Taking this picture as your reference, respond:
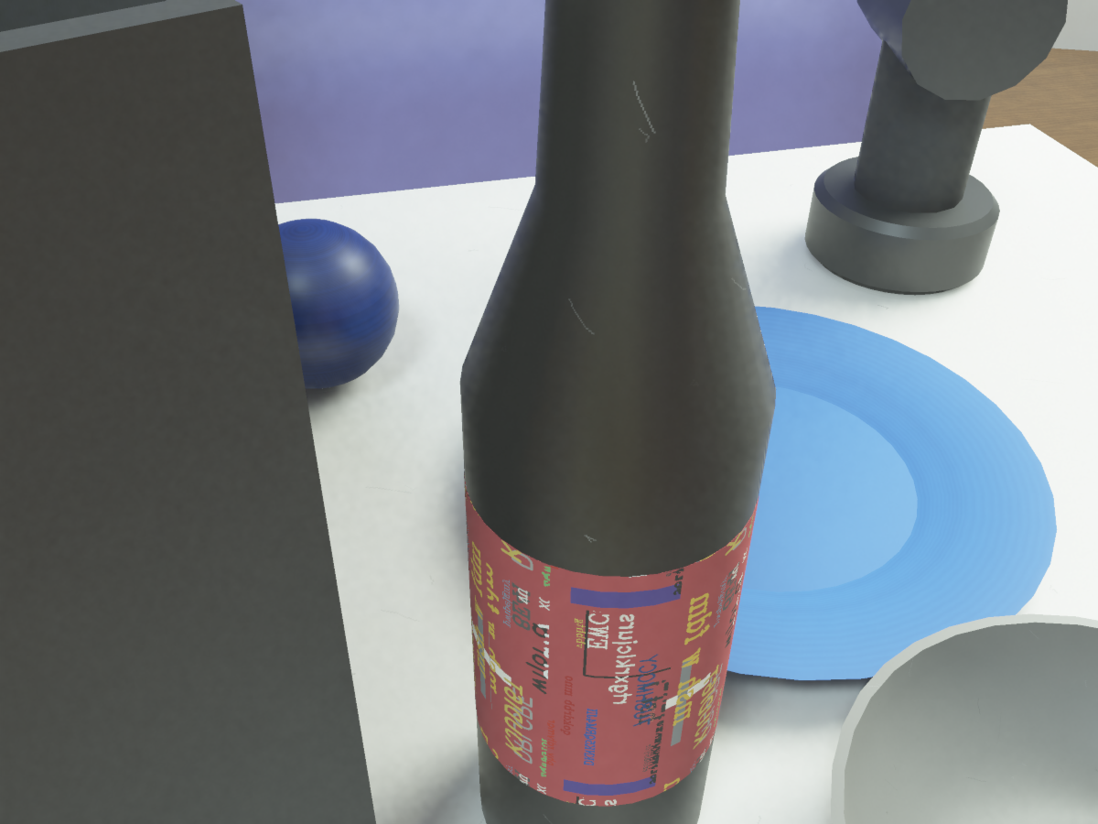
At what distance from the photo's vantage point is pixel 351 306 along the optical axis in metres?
0.387

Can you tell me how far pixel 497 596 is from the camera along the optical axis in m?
0.209

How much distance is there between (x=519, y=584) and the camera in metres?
0.200

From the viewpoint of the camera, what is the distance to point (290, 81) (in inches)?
24.82

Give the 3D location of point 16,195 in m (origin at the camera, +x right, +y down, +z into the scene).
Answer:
(-0.055, -0.023, 0.109)

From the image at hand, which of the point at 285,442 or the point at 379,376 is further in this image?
the point at 379,376

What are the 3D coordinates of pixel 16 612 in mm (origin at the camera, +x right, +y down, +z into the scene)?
(-68, 26, 134)

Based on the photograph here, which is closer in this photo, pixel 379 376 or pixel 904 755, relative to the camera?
pixel 904 755

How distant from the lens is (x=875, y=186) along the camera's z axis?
481 millimetres

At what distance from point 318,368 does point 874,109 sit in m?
0.273

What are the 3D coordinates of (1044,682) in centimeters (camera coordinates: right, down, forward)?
(13.8, 7.5, 29.1)

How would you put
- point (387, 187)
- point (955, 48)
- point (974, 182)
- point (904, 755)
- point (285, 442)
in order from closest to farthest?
point (285, 442)
point (904, 755)
point (955, 48)
point (974, 182)
point (387, 187)

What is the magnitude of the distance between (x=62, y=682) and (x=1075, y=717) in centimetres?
26.2

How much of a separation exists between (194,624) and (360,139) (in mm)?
552

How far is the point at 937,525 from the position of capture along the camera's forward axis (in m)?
0.357

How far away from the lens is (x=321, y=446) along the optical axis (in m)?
0.397

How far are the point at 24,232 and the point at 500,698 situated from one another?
0.150 meters

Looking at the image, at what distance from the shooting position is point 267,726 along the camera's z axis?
6.99 inches

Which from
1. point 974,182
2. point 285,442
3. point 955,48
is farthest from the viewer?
point 974,182

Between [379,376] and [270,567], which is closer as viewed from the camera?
[270,567]

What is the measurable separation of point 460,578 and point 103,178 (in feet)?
0.803

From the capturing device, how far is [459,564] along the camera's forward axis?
0.349 m

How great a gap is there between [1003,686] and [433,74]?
50.1cm
